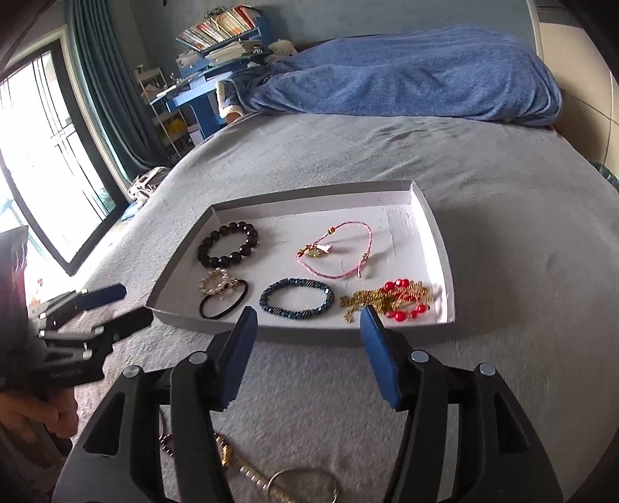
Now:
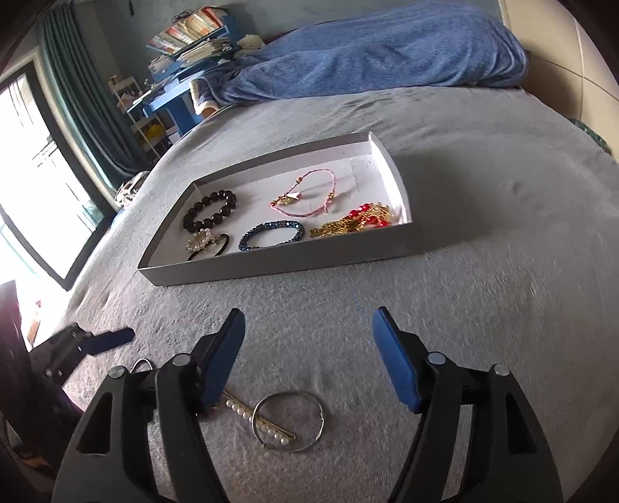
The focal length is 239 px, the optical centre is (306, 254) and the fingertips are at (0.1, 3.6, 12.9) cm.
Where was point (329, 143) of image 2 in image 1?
[365, 187]
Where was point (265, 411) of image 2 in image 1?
[280, 482]
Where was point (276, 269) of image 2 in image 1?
[302, 342]
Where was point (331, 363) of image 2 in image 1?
[350, 447]
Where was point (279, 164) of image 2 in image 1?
[308, 200]
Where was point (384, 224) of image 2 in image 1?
[422, 308]
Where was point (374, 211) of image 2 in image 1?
[413, 290]
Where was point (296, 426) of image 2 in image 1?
[309, 497]
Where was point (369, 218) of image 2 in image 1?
[407, 296]
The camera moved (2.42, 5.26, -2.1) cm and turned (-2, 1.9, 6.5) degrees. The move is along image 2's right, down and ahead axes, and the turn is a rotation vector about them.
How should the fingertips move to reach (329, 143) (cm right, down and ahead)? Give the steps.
In image 1: (365, 187)
Lens distortion: too large to triangulate
Depth ≈ 30.5 cm
Right of the camera ≈ 3.2 cm
Down from the camera ≈ -15.3 cm
From the fingertips = (right, down, depth) - fingertips = (3.2, -15.3, 30.5) - (0.1, 3.6, 12.9) = (3.1, -18.9, 17.6) cm
Between the fingers? no
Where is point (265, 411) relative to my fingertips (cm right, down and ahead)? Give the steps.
In image 1: (280, 482)
Lens distortion: too large to triangulate
Depth ≈ 13.7 cm
Right of the camera ≈ -2.9 cm
Down from the camera ≈ 10.9 cm
From the fingertips = (right, down, depth) - fingertips = (-2.9, 10.9, 13.7) - (0.1, 3.6, 12.9) = (-3.0, 7.3, 0.8) cm
Between the fingers? no
